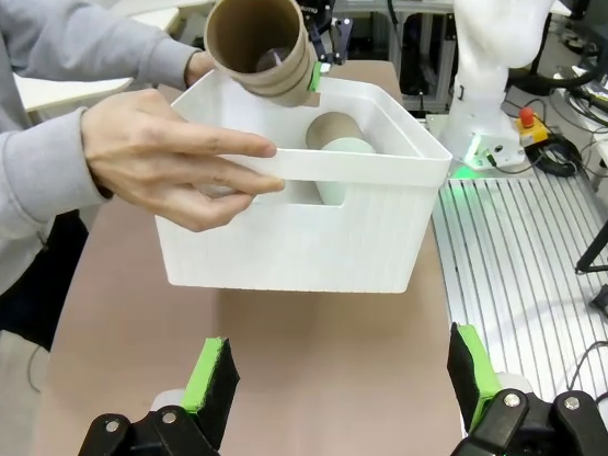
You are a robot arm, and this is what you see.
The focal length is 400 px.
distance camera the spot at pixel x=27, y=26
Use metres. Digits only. 0.446
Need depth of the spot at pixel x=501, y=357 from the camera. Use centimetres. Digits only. 60.9
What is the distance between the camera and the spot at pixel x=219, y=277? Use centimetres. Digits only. 38.1
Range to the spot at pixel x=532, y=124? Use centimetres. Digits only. 86.5
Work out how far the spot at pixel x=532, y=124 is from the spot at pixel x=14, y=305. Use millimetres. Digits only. 1242
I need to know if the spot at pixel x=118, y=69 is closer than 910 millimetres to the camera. Yes.
